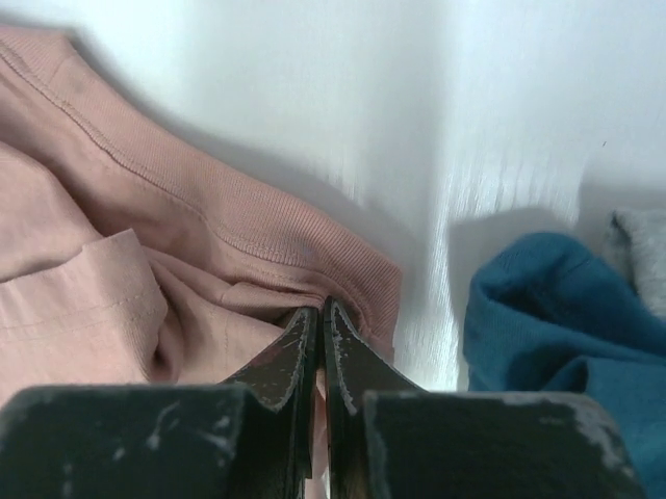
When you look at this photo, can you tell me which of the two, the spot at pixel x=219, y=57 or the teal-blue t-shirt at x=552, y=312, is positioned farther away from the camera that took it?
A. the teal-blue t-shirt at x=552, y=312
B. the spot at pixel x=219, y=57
B
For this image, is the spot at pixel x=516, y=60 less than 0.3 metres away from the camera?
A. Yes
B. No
A
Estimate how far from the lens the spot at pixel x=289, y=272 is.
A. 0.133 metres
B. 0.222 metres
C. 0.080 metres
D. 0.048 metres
A
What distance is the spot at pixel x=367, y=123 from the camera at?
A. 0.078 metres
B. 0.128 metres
B
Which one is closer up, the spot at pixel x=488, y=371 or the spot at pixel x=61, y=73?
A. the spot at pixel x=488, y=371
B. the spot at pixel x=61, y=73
A
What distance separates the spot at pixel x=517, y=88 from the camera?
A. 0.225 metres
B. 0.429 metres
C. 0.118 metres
C
